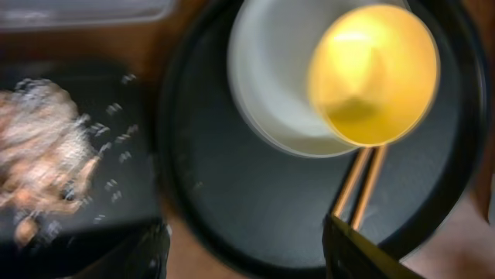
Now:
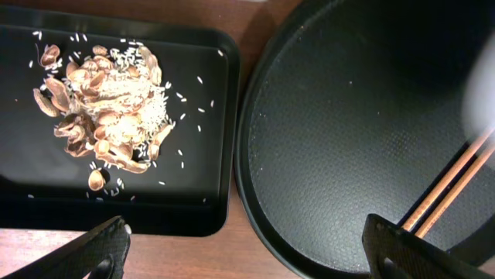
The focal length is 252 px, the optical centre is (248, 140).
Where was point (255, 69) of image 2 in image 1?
[163, 87]
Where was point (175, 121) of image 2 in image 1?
[97, 153]
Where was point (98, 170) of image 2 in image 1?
[26, 220]
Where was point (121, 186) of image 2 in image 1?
[55, 231]
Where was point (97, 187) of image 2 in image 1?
[27, 239]
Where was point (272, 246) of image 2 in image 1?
[225, 258]
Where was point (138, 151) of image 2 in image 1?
[64, 191]
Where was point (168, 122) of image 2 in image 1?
[90, 156]
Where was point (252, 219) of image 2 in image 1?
[197, 235]
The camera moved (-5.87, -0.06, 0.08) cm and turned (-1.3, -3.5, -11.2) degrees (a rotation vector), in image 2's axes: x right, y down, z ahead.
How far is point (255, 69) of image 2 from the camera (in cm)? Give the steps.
Match in image 1: (163, 87)
Lens distortion: small
With the camera's turn undone = (163, 87) rotated by (1.3, 3.5, 11.2) degrees = (192, 68)
Parallax in x = 192 - 255 = -63 px
Pixels from centre = 192 - 248 = -56 px
Depth = (focal length * move right - pixels from centre * move ahead) / parallax = (252 * (-5.87) - (-56) * 0.08) / (-63) = (-1479.24 - (-4.48)) / (-63) = -1474.76 / (-63) = 23.4 cm
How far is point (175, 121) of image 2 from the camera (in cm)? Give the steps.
Match in image 1: (97, 153)
Lens distortion: small
With the camera's turn undone = (97, 153) rotated by (1.3, 3.5, 11.2) degrees = (118, 120)
Parallax in x = 118 - 175 = -57 px
Pixels from centre = 118 - 248 = -130 px
Depth = (focal length * move right - pixels from centre * move ahead) / parallax = (252 * (-5.87) - (-130) * 0.08) / (-57) = (-1479.24 - (-10.4)) / (-57) = -1468.84 / (-57) = 25.8 cm
